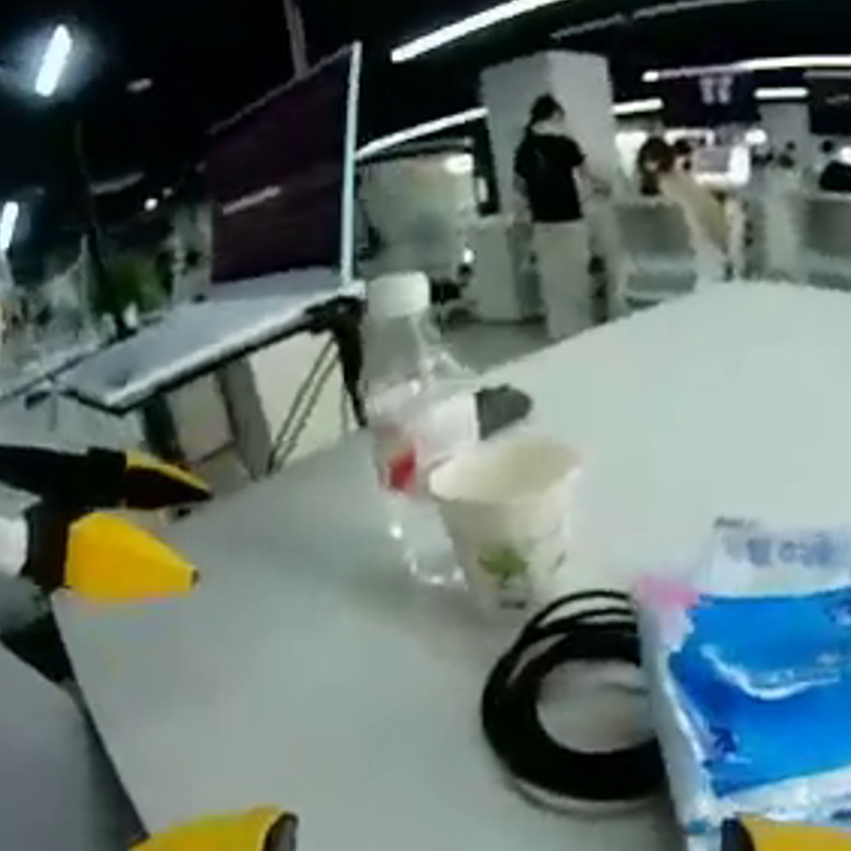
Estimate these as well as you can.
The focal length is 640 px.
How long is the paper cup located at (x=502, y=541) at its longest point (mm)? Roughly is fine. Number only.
90
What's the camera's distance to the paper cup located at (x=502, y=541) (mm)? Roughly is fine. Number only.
302
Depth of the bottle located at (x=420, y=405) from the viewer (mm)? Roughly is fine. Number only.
322
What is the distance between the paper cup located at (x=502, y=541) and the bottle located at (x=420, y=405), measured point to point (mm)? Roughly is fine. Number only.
83
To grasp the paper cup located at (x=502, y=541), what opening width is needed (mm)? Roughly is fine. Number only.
59
